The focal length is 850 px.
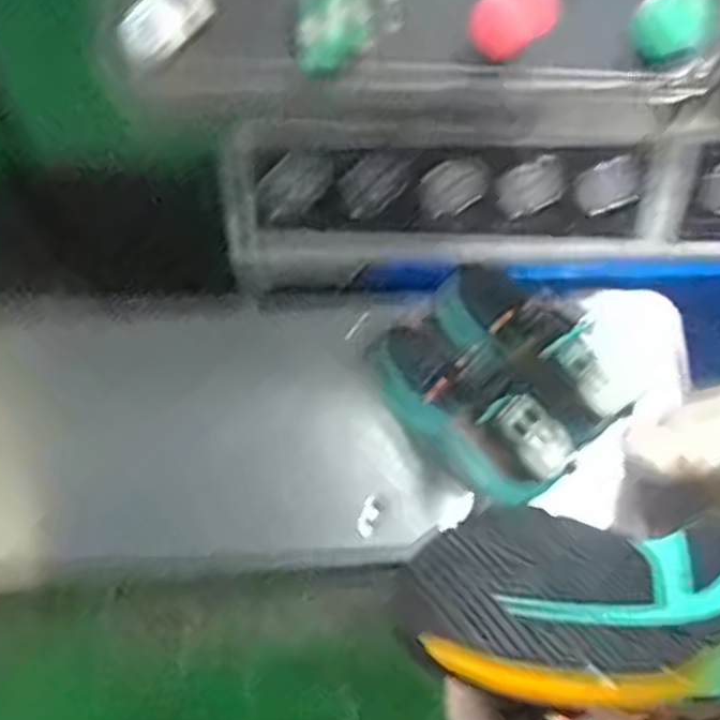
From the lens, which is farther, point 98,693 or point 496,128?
point 496,128

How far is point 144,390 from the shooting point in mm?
842

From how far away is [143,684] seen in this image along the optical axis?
718mm

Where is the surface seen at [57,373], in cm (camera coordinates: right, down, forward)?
(-28.8, 1.4, 81.9)

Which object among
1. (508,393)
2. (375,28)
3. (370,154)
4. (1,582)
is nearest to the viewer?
(375,28)

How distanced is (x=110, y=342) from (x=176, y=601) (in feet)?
0.861

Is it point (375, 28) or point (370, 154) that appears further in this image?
point (370, 154)

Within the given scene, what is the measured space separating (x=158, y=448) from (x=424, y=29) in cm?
46.8

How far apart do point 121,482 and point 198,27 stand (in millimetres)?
437

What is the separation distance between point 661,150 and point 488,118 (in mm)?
178

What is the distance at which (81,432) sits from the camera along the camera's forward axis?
82.5cm

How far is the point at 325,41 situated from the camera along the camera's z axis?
0.574m

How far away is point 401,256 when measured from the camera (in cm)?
89.7

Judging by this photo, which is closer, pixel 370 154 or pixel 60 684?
pixel 60 684

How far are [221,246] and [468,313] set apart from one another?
284 millimetres

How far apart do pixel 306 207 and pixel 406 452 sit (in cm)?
28.2

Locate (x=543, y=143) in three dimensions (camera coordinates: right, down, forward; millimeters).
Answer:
(177, -207, 833)

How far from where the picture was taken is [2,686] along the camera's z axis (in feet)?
2.359

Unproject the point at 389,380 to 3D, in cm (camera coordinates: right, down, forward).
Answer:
(2.6, 1.9, 75.2)

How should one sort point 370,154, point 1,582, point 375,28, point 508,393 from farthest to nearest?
1. point 370,154
2. point 1,582
3. point 508,393
4. point 375,28

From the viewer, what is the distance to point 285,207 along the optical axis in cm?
87.3

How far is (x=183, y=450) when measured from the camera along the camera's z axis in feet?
2.780

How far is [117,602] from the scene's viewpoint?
71.7cm
